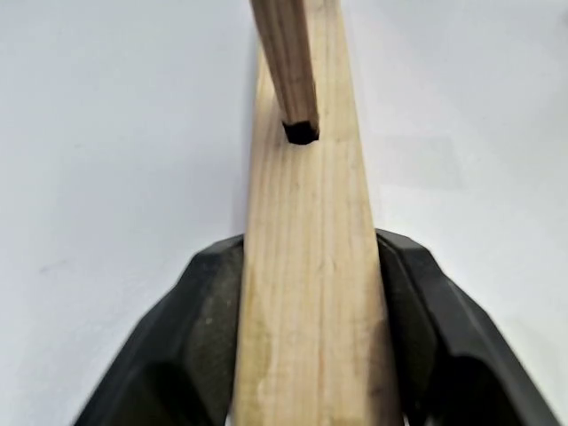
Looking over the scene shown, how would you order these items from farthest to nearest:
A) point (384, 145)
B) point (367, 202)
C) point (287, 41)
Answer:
1. point (384, 145)
2. point (367, 202)
3. point (287, 41)

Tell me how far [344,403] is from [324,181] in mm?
61

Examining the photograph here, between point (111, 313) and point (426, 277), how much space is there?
10.2 centimetres

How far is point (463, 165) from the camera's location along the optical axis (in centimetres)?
11.6

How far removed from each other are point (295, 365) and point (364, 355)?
1.7cm

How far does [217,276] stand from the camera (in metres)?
0.06

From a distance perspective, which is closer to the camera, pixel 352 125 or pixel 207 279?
pixel 207 279

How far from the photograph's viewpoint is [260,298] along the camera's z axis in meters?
0.07

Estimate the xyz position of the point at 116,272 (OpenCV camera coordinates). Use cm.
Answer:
(-6.7, 1.7, 10.0)

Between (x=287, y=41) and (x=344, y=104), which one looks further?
(x=344, y=104)

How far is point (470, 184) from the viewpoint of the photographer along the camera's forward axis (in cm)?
11.3

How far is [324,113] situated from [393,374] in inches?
3.35

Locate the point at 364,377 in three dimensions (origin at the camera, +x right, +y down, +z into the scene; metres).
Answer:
(0.017, 0.037, 0.066)

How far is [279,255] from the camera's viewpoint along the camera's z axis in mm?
80

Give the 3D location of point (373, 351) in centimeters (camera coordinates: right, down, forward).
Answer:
(2.0, 3.1, 6.8)

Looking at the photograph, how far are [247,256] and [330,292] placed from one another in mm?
27

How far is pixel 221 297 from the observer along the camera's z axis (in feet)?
0.21

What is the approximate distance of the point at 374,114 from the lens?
0.13 metres

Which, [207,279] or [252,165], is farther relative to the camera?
[252,165]

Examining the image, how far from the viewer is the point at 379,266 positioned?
3.05 inches

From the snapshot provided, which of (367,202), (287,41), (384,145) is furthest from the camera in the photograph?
(384,145)

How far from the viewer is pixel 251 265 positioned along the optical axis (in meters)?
0.08
